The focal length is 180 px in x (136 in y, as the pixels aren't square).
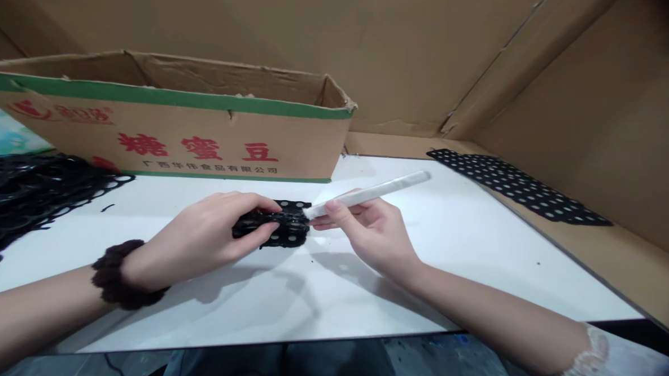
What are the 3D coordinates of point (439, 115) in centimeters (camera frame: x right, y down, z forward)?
(29.8, -27.8, 57.3)

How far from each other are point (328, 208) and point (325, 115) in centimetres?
15.3

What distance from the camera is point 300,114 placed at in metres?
0.213

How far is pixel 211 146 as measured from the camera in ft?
0.773

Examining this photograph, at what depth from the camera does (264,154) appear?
255 mm

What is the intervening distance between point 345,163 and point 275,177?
7.05 inches

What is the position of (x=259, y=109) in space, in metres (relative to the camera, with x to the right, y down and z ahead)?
(-0.088, -0.119, 0.202)

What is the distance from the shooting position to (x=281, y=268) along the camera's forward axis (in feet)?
0.610

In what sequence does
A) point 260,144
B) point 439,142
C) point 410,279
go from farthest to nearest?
point 439,142 → point 260,144 → point 410,279

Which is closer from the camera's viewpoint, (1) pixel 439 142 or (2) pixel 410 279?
(2) pixel 410 279

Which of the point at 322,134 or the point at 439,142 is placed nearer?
the point at 322,134

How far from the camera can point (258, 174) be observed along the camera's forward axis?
0.291 meters

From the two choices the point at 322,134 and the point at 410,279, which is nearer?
the point at 410,279

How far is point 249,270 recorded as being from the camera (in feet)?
0.580

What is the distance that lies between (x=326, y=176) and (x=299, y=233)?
0.151 meters

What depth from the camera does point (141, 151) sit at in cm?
23.2

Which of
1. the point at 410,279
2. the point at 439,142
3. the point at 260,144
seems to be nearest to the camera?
the point at 410,279

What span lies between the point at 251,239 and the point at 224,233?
0.029 metres

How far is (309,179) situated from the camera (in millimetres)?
325

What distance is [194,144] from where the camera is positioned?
9.10 inches

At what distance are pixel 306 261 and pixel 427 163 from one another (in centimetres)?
41.8

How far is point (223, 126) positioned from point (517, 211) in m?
0.506

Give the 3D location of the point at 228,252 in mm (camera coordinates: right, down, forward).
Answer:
(-85, 68, 129)
